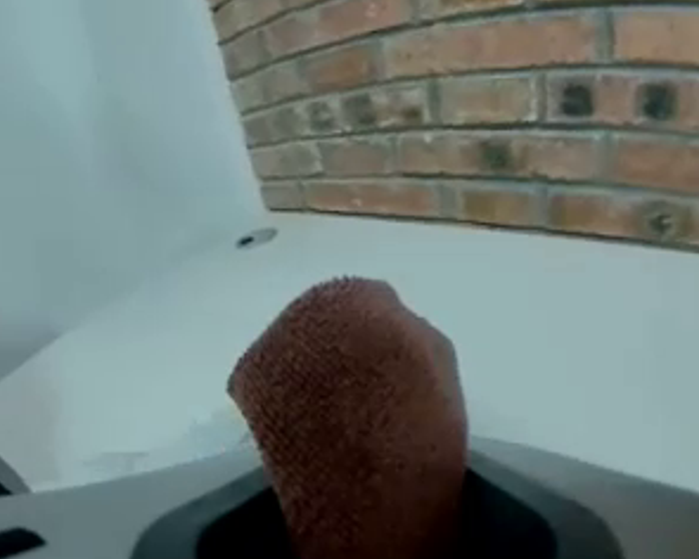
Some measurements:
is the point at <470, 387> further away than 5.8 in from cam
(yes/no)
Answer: yes
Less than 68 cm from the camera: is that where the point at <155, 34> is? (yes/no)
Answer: yes
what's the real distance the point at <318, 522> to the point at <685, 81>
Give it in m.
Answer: I get 0.411 m.
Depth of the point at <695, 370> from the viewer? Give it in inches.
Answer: The camera is 7.4 in from the point at <695, 370>.
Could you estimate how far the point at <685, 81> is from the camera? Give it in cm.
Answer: Its depth is about 21.8 cm.
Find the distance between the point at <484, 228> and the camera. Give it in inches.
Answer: The point at <484, 228> sits about 16.8 in away.
